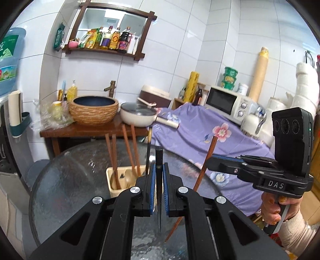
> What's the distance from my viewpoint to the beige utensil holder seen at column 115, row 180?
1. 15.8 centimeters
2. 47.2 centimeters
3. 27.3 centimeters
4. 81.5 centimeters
3
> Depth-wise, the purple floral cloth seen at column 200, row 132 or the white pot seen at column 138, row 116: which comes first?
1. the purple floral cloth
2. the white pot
2
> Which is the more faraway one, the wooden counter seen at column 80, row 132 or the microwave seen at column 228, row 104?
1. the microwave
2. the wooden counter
1
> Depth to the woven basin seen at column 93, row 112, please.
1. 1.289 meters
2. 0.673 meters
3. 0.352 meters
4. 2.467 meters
2
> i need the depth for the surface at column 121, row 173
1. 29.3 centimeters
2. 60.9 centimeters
1
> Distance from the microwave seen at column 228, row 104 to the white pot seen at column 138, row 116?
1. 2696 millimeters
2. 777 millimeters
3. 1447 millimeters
2
